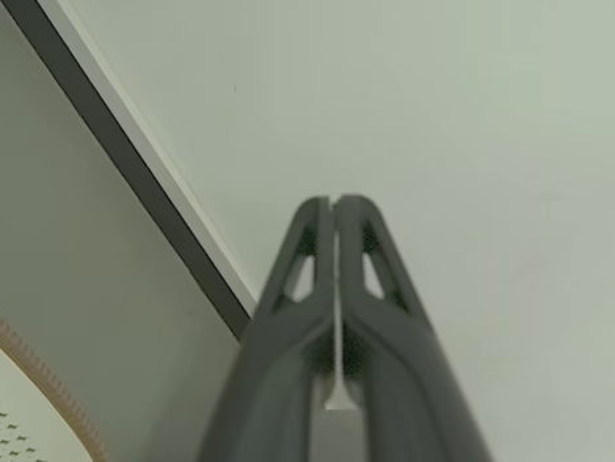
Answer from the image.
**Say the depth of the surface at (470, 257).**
0.837 m

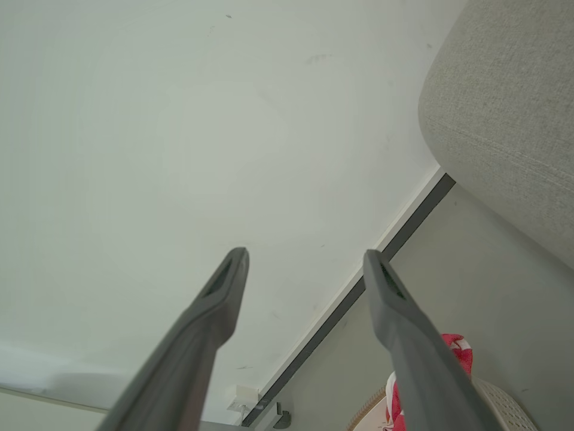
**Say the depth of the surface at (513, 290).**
0.472 m

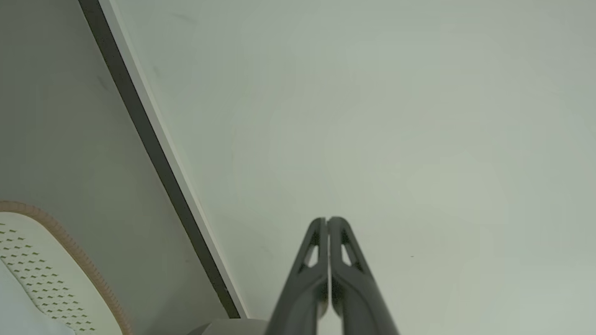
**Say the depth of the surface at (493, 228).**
0.703 m

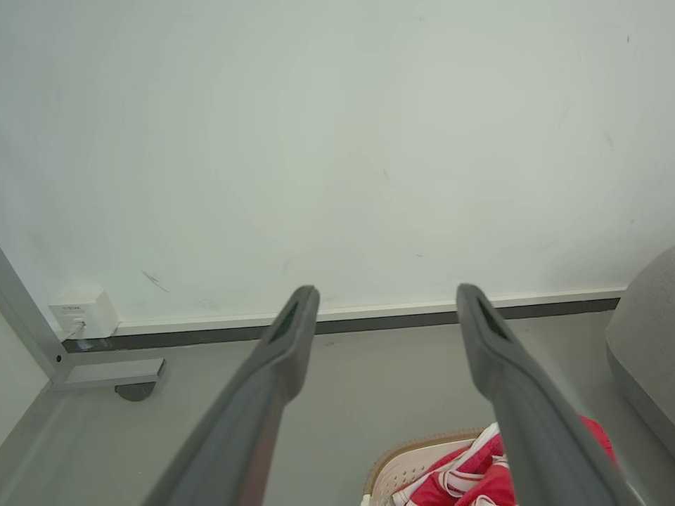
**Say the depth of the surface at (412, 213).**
0.685 m

